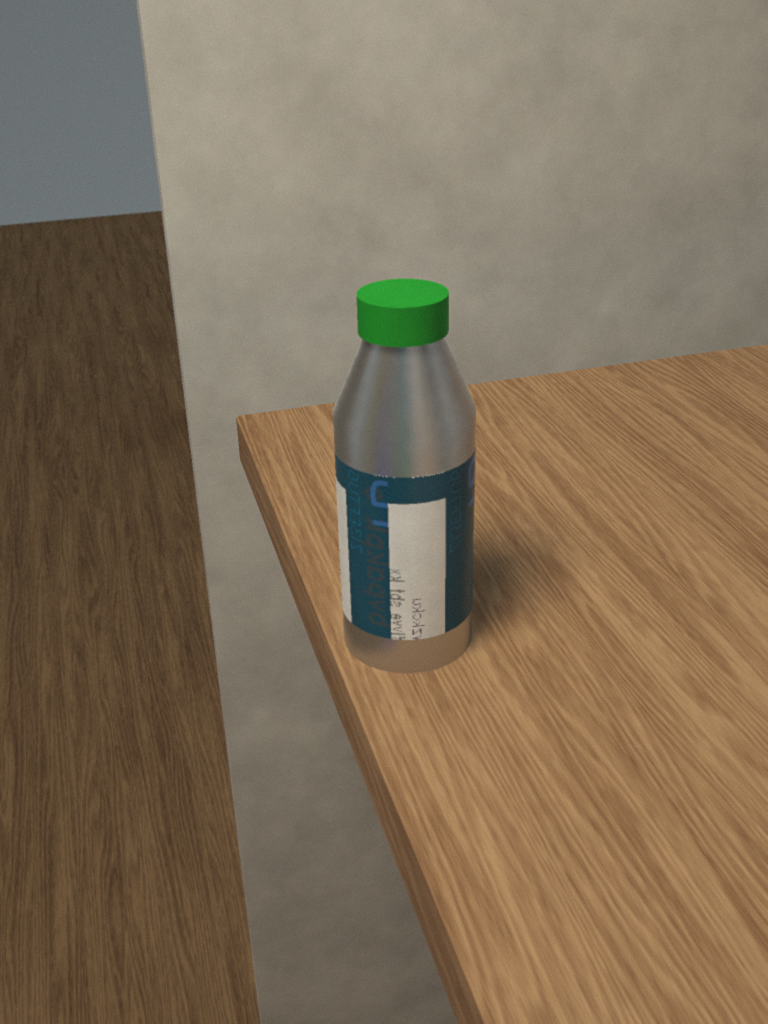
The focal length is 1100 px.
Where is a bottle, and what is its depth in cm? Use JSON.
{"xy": [405, 483], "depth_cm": 36.2}
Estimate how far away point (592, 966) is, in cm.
29.0
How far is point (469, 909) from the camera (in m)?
0.307
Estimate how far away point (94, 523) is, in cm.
231.8
